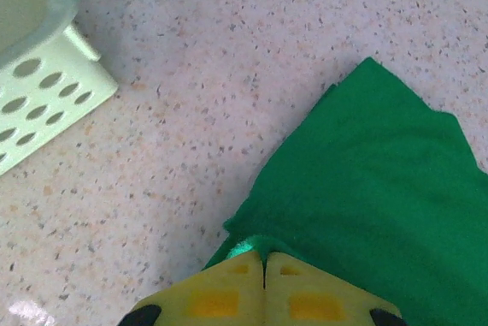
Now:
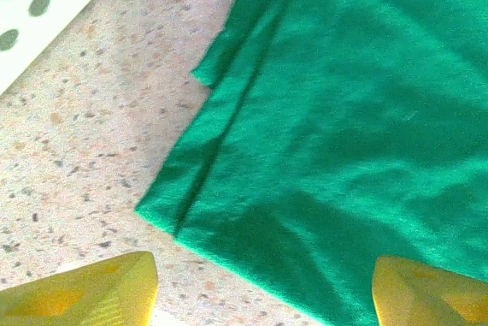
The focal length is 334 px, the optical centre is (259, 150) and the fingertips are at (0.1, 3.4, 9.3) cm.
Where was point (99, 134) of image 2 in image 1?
[79, 207]
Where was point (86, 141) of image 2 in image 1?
[68, 211]
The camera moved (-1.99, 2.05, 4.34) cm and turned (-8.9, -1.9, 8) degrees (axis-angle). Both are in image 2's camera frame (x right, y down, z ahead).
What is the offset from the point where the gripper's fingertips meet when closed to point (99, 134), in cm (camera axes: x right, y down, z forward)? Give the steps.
Match in image 1: (79, 207)
Lens distortion: small
Without the rotation = (79, 207) rotated by (8.9, 1.9, -8) degrees = (102, 177)
Parallax in y = 177 - 134 = 43 px
Pixels from centre = 177 - 150 = 27 px
Depth = (focal length * move down - pixels from centre * move ahead) / parallax = (334 * 2.05 - 27 * 4.34) / 43 = (684.7 - 117.18) / 43 = 567.52 / 43 = 13.2 cm
Right of the camera = (x - centre x) * depth / focal length = (99 - 259) * 13.2 / 334 = -6.3 cm
Down from the camera = (y - centre y) * depth / focal length = (134 - 150) * 13.2 / 334 = -0.6 cm
Offset = (right, down, depth) - fingertips = (-6.3, -0.6, 13.2) - (0.1, 3.4, 9.3) = (-6.4, -4.0, 3.9) cm
Between the fingers? no
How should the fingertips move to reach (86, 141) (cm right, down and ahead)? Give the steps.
Match in image 1: (68, 211)
Lens distortion: small
Without the rotation = (68, 211) rotated by (8.9, 1.9, -8) degrees = (93, 182)
Parallax in y = 182 - 141 = 41 px
Pixels from centre = 182 - 150 = 32 px
Depth = (focal length * move down - pixels from centre * move ahead) / parallax = (334 * 2.05 - 32 * 4.34) / 41 = (684.7 - 138.88) / 41 = 545.82 / 41 = 13.3 cm
Right of the camera = (x - centre x) * depth / focal length = (86 - 259) * 13.3 / 334 = -6.9 cm
Down from the camera = (y - centre y) * depth / focal length = (141 - 150) * 13.3 / 334 = -0.4 cm
Offset = (right, down, depth) - fingertips = (-6.9, -0.4, 13.3) - (0.1, 3.4, 9.3) = (-7.0, -3.8, 4.0) cm
Between the fingers? no
